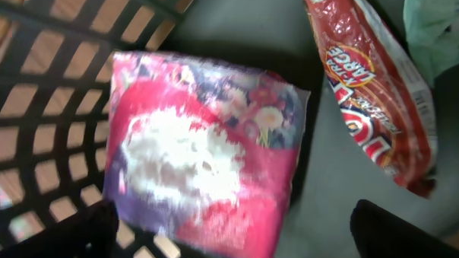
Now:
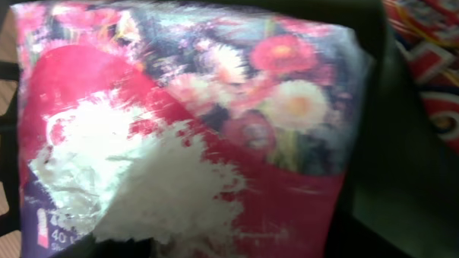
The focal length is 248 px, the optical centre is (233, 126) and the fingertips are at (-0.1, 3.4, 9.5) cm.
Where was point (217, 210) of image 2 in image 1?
[232, 165]
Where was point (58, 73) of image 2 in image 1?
[142, 94]
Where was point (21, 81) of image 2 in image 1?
[113, 96]
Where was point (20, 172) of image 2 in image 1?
[109, 148]
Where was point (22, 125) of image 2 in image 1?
[113, 121]
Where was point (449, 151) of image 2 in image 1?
[354, 141]
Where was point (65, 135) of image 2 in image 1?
[141, 128]
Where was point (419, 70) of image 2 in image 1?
[338, 97]
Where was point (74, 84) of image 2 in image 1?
[151, 101]
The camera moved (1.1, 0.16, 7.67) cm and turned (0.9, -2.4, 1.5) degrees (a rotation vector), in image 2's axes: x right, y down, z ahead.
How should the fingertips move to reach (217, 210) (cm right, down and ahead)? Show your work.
Same point in image 1: (232, 165)
Lens distortion: small
Corrected for the turn = (232, 165) rotated by (-0.9, 2.4, -1.5) degrees = (243, 169)
Disparity in y = 169 - 210 = -41 px
Pixels from centre = 169 - 126 = 43 px
Depth = (focal length × move down - pixels from centre × move ahead) / disparity = (248 × 0.16 - 43 × 7.67) / (-41) = (39.68 - 329.81) / (-41) = -290.13 / (-41) = 7.1 cm
Right of the camera = (x - centre x) × depth / focal length = (217 - 233) × 7.1 / 248 = -0.5 cm
Down from the camera = (y - centre y) × depth / focal length = (210 - 126) × 7.1 / 248 = 2.4 cm
From the fingertips = (right, down, depth) - fingertips = (-0.5, 2.4, 7.1) - (-0.1, 3.4, 9.5) = (-0.4, -1.0, -2.4) cm
Between the fingers? no
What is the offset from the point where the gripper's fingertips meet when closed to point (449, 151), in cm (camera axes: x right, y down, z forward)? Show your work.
Same point in image 1: (354, 141)
Lens distortion: small
Corrected for the turn = (354, 141) rotated by (-0.9, 2.4, -1.5) degrees = (368, 142)
Disparity in x = 368 - 449 = -81 px
Pixels from centre = 368 - 233 = 135 px
Depth = (focal length × move right - pixels from centre × move ahead) / disparity = (248 × 1.1 - 135 × 7.67) / (-81) = (272.8 - 1035.45) / (-81) = -762.65 / (-81) = 9.4 cm
Right of the camera ≈ 8.3 cm
Down from the camera ≈ 1.0 cm
From the fingertips = (right, down, depth) - fingertips = (8.3, 1.0, 9.4) - (-0.1, 3.4, 9.5) = (8.4, -2.4, -0.1) cm
Between the fingers? no
